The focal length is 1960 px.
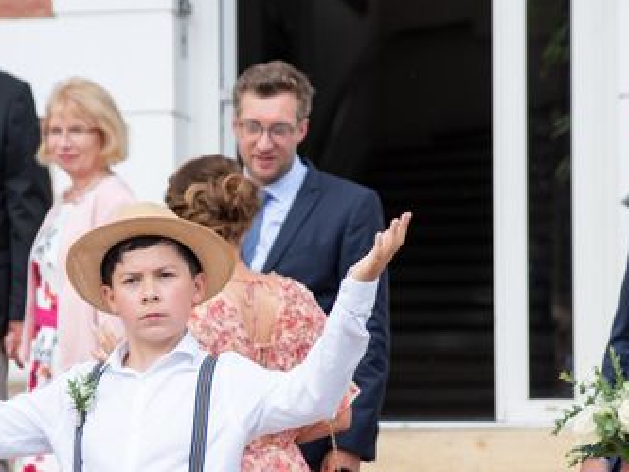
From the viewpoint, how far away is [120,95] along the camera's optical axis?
789cm

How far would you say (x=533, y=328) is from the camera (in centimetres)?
804

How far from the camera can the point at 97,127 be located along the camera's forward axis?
20.7 ft

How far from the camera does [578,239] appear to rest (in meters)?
7.86

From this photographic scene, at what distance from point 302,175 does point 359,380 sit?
2.06ft

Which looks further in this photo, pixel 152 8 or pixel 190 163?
pixel 152 8

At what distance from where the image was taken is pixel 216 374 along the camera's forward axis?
435 centimetres

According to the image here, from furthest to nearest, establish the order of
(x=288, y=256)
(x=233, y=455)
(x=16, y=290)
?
(x=16, y=290) → (x=288, y=256) → (x=233, y=455)

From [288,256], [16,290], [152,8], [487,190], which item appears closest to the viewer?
[288,256]

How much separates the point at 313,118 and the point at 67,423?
31.0 ft

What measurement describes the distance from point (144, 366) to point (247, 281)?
636 mm

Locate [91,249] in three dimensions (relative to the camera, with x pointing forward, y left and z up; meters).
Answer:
(4.44, 0.51, -0.03)

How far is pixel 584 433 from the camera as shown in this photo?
4.70m

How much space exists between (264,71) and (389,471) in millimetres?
2525

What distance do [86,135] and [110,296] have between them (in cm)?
188

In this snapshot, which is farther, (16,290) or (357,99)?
(357,99)

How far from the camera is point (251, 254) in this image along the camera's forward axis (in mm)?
5653

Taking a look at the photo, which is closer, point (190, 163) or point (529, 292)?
point (190, 163)

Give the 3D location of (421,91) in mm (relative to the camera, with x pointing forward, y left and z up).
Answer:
(15661, -848, 1142)

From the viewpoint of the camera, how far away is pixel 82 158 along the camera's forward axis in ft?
20.7

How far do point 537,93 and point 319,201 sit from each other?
2.71m

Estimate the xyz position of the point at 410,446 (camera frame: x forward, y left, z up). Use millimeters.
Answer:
(7728, -378, -831)

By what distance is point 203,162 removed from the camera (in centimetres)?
483
